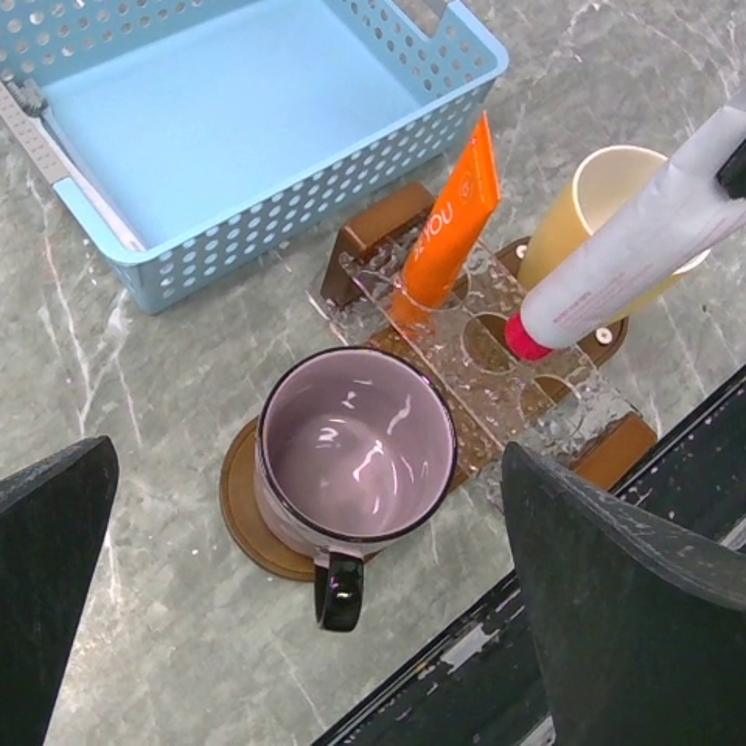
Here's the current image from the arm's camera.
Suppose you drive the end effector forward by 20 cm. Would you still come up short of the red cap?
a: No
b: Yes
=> a
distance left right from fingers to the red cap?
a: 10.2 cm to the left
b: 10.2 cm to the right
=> b
